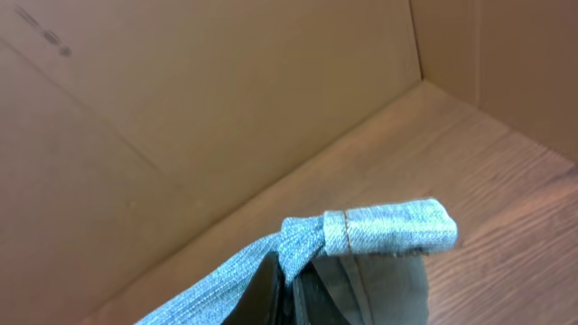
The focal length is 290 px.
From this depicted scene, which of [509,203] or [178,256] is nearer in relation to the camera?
[509,203]

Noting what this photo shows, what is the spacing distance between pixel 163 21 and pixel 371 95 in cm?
51.2

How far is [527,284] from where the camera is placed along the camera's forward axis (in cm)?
46.2

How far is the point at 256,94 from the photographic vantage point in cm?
61.8

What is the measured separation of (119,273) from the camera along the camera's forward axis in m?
0.744

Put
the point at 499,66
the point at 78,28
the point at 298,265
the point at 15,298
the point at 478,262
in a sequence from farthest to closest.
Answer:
the point at 15,298 > the point at 499,66 > the point at 478,262 > the point at 78,28 > the point at 298,265

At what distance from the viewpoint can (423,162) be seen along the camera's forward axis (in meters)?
0.658

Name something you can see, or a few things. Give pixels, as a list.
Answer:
- shorts (388, 229)

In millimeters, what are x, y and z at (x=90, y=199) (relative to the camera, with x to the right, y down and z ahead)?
(-397, 79, 590)

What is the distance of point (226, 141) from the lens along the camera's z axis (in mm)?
652

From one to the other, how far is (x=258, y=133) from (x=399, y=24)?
40.7 cm

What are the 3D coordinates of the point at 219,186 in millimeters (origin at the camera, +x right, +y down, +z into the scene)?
(-165, 62, 719)

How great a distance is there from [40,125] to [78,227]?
0.249 metres

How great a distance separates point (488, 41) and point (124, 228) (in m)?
0.853

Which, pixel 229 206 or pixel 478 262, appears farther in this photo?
pixel 229 206

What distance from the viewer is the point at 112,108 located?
1.665 feet

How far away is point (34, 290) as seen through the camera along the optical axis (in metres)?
0.660

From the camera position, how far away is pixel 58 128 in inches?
19.20
